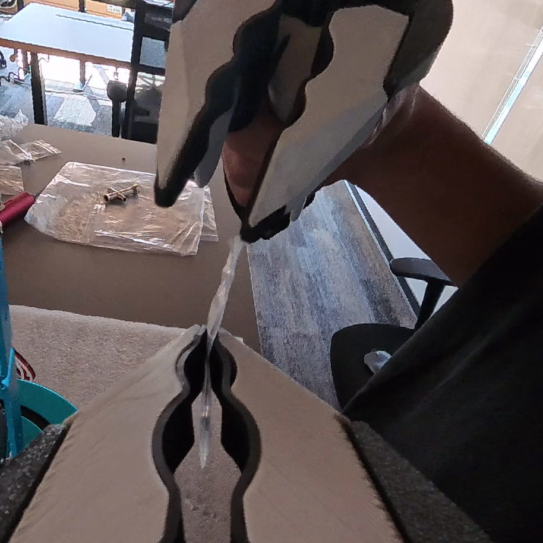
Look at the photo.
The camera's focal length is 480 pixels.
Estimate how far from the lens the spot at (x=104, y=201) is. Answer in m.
0.546 m
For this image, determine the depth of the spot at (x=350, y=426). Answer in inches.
3.6 in
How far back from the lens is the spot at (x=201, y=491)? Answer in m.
0.273 m
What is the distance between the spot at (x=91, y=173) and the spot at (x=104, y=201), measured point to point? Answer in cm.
6.3 cm
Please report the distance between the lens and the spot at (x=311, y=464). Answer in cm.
8.2 cm
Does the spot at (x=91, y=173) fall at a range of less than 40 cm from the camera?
no
